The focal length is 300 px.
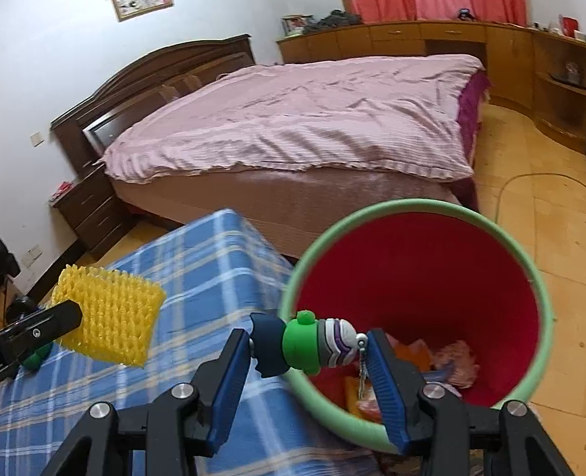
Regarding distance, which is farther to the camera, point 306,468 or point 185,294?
point 185,294

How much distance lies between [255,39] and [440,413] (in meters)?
3.538

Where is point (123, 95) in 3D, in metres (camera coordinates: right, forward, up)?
(-1.324, 1.829, 1.134)

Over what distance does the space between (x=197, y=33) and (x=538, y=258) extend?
10.011 feet

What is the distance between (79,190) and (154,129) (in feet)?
2.038

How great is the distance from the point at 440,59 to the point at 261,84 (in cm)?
120.2

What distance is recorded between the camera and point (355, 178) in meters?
0.654

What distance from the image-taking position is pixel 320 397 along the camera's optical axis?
0.586 feet

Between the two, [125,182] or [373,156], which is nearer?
[373,156]

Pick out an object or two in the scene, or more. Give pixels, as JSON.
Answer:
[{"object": "cable", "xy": [565, 176]}]

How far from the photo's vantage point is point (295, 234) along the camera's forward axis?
864mm

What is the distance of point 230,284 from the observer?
32.8 centimetres

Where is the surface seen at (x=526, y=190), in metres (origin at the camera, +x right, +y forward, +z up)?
(1.145, 1.105, 0.263)

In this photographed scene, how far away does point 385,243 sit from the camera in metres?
0.320

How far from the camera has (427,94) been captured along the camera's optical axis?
2.645ft

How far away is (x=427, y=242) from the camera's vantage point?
308 mm

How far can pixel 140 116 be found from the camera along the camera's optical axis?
192.1cm

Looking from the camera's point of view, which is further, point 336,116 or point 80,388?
point 336,116
